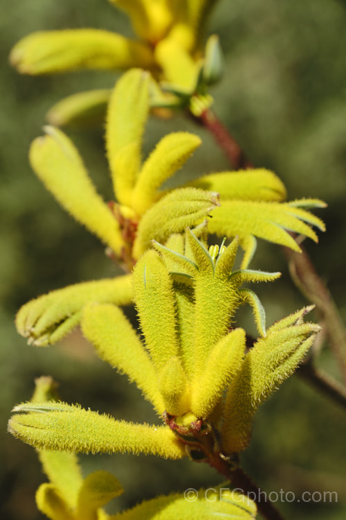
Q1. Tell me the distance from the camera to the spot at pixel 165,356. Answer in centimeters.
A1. 12.9

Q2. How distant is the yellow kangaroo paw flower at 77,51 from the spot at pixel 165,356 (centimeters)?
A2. 8.6

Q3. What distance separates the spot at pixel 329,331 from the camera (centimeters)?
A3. 17.8

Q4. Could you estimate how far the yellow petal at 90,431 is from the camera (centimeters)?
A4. 12.6

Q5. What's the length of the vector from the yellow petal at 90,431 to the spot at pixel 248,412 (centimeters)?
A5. 2.4

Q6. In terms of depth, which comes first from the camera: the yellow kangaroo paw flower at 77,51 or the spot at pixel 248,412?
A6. spot at pixel 248,412

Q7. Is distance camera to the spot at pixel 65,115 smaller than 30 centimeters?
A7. yep

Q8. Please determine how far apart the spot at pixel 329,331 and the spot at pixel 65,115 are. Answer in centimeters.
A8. 7.9

